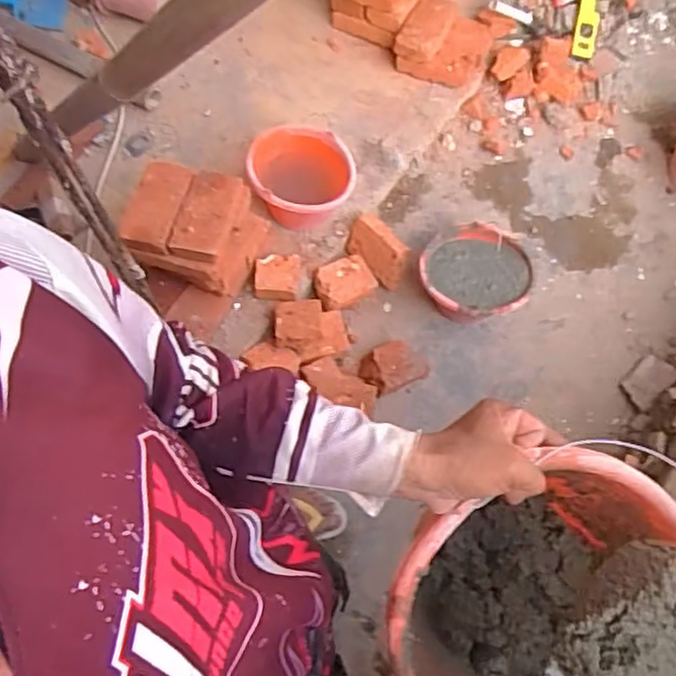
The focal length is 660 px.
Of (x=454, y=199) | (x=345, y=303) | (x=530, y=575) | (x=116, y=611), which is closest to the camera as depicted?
(x=116, y=611)

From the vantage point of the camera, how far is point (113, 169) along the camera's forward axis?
186.5 centimetres

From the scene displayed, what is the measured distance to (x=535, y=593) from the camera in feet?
1.964

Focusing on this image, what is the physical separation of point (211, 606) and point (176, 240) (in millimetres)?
1195

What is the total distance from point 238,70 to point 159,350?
67.08 inches

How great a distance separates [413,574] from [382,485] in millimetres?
72

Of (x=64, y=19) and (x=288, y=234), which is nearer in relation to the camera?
(x=288, y=234)

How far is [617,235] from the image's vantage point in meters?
1.817

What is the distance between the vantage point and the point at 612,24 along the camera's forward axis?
2.083m

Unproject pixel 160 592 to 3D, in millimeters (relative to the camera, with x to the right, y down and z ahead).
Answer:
(-69, 99, 256)

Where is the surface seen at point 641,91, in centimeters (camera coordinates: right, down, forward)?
(95.3, -77.5, 207.4)

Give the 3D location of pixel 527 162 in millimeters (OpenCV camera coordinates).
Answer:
(548, -507, 1908)

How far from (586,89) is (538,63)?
171 mm

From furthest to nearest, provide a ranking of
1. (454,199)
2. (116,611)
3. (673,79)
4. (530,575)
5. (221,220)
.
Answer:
(673,79), (454,199), (221,220), (530,575), (116,611)

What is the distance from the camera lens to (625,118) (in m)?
1.974

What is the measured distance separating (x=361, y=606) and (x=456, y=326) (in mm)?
714

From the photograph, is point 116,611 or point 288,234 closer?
point 116,611

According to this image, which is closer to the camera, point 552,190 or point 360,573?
point 360,573

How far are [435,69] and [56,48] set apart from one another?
1118mm

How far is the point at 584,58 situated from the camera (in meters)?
2.004

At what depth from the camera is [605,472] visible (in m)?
0.517

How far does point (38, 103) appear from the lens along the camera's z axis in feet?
2.081

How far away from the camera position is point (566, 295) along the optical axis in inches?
67.91
